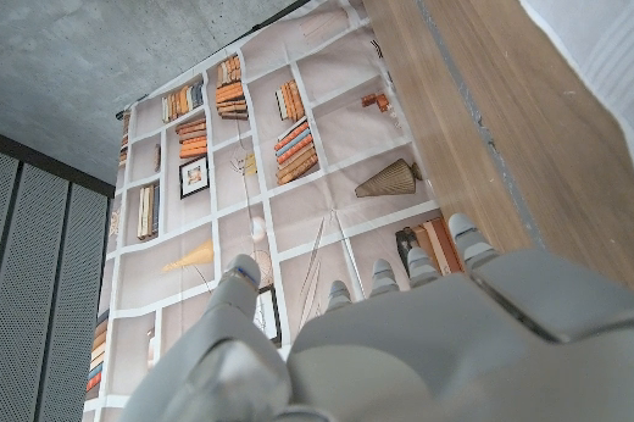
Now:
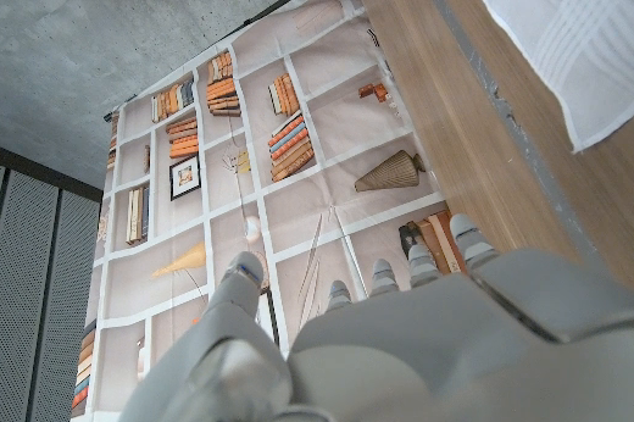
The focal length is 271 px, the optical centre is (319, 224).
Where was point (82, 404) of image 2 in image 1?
[95, 388]
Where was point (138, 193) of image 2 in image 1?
[149, 190]
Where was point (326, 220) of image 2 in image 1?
[327, 222]
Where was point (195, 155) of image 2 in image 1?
[204, 156]
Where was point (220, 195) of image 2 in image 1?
[227, 196]
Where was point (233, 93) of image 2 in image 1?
[241, 97]
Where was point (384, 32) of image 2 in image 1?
[386, 44]
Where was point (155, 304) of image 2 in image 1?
[165, 297]
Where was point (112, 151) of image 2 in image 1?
[124, 149]
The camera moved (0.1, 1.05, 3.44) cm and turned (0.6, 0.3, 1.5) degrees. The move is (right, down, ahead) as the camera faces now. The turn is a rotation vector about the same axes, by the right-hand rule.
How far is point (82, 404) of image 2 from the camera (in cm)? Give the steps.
Same point in image 1: (95, 388)
Lens distortion: small, but non-square pixels can throw off triangulation
Estimated depth ≈ 57.2 cm
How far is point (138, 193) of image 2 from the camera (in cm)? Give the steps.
Same point in image 1: (149, 190)
Lens distortion: small
Without the rotation = (149, 190) rotated by (-0.6, -0.3, -1.5) degrees = (146, 197)
Disparity in x = 146 − 138 = 8 px, too small to triangulate
Estimated depth ≈ 75.8 cm
